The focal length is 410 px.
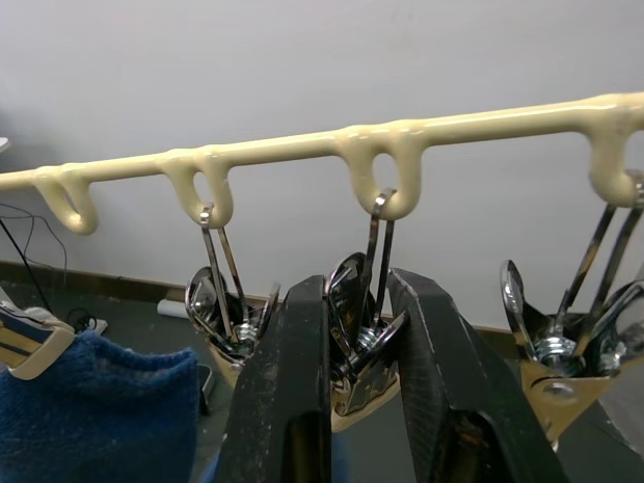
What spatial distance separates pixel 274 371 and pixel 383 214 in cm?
5.5

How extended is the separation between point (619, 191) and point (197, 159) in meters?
0.11

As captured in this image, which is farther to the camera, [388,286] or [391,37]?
[391,37]

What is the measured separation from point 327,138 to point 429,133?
0.03 meters

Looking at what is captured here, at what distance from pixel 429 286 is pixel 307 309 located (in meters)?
0.03

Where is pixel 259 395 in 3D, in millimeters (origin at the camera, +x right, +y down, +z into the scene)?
(-10, 24, 63)

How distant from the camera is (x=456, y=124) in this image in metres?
0.10

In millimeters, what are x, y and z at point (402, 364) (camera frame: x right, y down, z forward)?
(17, 25, 84)

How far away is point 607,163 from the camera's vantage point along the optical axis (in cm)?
9.3

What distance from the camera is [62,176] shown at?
0.13 m

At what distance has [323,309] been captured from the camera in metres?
0.08

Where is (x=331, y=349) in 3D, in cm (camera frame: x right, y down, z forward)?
(0.2, 2.3, 8.7)

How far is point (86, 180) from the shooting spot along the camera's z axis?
13.3 centimetres

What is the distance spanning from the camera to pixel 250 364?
70 millimetres

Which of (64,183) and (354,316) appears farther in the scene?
(64,183)

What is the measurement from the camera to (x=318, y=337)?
0.07 m

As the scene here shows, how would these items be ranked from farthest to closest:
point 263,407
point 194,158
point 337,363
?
1. point 194,158
2. point 337,363
3. point 263,407

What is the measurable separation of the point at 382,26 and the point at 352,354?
697 mm

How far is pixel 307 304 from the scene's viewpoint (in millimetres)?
80

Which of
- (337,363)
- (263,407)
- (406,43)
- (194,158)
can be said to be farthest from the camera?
(406,43)

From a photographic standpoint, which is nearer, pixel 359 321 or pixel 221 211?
pixel 359 321

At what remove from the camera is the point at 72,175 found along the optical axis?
0.13m
